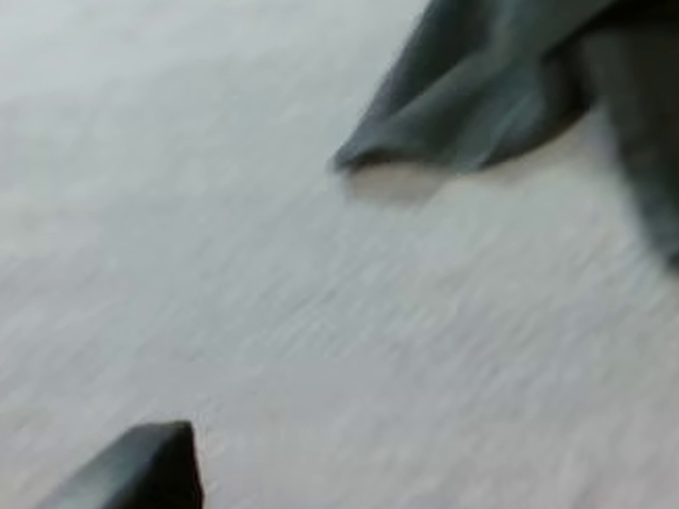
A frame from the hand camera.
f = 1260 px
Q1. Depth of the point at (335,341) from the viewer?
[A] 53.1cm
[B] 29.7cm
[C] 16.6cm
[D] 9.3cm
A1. A

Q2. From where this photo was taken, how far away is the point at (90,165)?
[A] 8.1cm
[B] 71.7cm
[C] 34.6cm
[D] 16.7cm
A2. B

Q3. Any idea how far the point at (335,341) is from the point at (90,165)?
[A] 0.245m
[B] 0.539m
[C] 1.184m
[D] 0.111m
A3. A

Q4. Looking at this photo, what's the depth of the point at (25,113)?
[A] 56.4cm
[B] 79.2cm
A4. B

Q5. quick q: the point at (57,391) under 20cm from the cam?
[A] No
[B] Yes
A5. A

